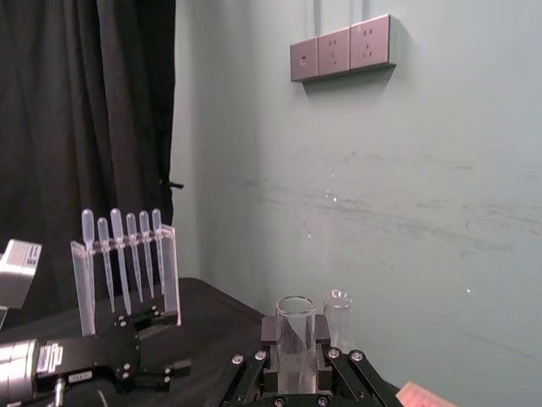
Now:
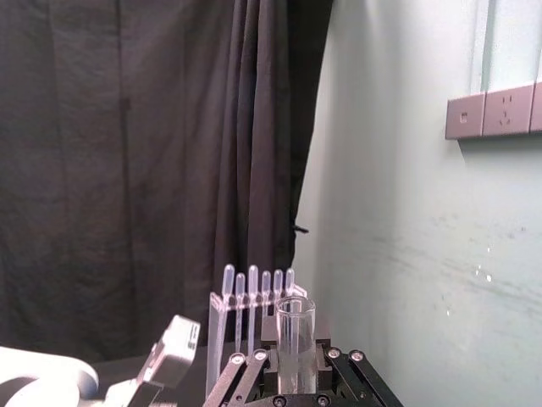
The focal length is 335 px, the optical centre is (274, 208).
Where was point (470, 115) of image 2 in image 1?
[308, 58]
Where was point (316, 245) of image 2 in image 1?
[194, 200]
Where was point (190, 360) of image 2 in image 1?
[31, 276]
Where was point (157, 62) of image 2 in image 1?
out of view
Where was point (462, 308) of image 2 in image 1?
[319, 228]
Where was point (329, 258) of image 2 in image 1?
[208, 210]
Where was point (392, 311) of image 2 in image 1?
[267, 246]
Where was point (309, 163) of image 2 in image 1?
[177, 118]
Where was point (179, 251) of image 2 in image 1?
[39, 224]
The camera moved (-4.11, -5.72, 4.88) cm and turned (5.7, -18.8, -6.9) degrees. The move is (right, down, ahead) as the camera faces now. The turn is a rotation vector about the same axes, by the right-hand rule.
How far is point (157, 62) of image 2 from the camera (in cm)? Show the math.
In image 1: out of view, so can't triangulate
Estimated depth ≈ 110.8 cm
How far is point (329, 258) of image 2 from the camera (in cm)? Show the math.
In image 1: (208, 210)
Lens distortion: small
Without the rotation = (208, 210) rotated by (-5.7, 18.8, 6.9) degrees = (317, 242)
Disparity in y = 242 − 258 = -16 px
Pixels from centre = 242 − 208 = 34 px
Depth = (focal length × move down − pixels from centre × move ahead) ÷ disparity = (335 × (-5.72) − 34 × 4.88) ÷ (-16) = (-1916.2 − 165.92) ÷ (-16) = -2082.12 ÷ (-16) = 130.1 cm
